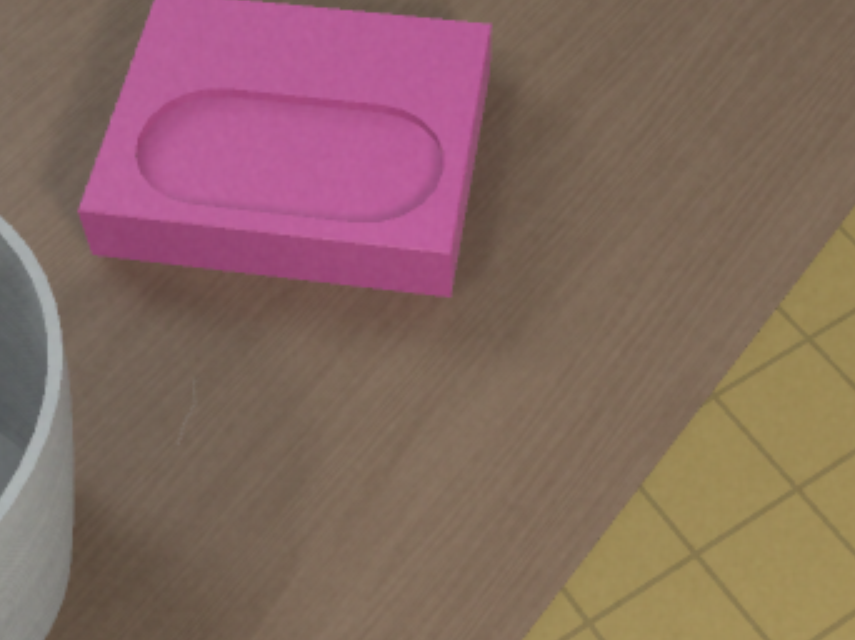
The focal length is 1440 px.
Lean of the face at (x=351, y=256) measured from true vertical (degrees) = 0
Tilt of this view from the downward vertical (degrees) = 34
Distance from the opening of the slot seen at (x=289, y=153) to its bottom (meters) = 0.003
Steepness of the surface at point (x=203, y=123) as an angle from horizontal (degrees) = 0
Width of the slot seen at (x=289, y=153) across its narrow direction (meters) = 0.041
